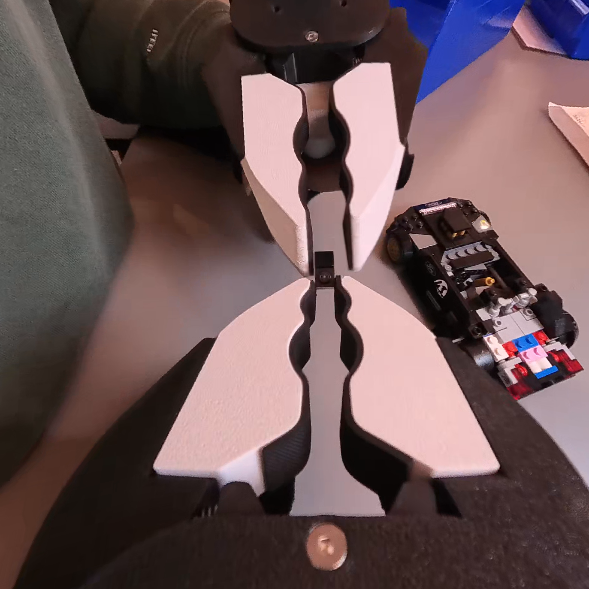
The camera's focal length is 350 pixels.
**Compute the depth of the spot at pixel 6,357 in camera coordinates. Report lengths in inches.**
7.1 inches or so.

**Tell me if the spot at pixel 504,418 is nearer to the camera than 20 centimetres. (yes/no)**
yes

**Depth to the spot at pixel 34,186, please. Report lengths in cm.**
I'd estimate 19.5 centimetres.

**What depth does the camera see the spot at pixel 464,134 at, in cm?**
The depth is 35.8 centimetres.

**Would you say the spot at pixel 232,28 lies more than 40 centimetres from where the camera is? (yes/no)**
no

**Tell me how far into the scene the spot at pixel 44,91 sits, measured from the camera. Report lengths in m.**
Maybe 0.202 metres.

